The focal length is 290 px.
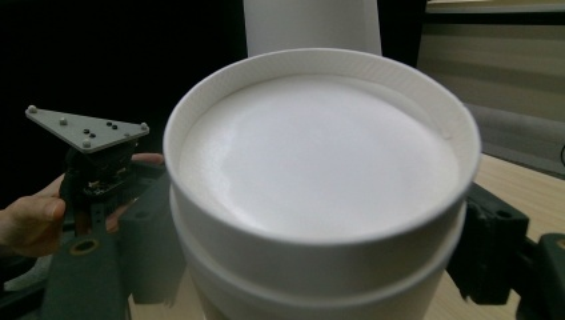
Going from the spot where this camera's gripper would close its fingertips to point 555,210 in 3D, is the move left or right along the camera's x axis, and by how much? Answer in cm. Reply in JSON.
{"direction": "right", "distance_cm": 32.8}

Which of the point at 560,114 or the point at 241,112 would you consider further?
the point at 560,114

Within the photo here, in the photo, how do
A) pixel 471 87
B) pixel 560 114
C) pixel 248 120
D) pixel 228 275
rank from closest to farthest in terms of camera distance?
pixel 228 275 → pixel 248 120 → pixel 560 114 → pixel 471 87

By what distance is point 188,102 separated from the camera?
3.12 inches

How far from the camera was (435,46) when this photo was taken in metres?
1.54

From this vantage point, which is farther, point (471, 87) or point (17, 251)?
point (471, 87)

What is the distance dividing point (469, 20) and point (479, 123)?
683mm

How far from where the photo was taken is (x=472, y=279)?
0.251 feet

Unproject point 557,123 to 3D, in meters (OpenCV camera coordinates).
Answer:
(1.210, -0.164, 1.258)

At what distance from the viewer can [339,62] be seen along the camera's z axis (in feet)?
0.32

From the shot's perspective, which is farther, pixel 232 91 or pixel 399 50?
pixel 399 50

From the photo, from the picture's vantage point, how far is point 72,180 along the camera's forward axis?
0.848ft

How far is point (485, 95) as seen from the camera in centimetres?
144.7

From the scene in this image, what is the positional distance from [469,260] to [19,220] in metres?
0.34

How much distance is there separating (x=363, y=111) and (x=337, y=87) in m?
0.01

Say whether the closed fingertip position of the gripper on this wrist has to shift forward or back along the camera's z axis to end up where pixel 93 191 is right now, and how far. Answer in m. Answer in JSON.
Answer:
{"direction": "forward", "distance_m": 0.150}

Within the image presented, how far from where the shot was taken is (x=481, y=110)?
1.49 meters

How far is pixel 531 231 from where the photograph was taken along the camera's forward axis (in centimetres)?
33.2

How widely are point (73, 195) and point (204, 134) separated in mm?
245

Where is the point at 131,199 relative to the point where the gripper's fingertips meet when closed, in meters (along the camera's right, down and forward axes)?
(-0.159, 0.030, 0.176)

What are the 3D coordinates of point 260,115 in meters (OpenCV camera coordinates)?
(-0.006, -0.014, 0.087)

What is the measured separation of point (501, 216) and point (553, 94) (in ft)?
5.34

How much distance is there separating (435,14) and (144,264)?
1408 millimetres

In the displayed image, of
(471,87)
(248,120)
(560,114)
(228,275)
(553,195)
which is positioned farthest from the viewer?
(471,87)

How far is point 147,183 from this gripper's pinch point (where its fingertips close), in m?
0.23

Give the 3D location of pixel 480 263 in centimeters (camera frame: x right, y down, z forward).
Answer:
(5.0, 2.6, 7.3)

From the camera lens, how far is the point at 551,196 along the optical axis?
1.222ft
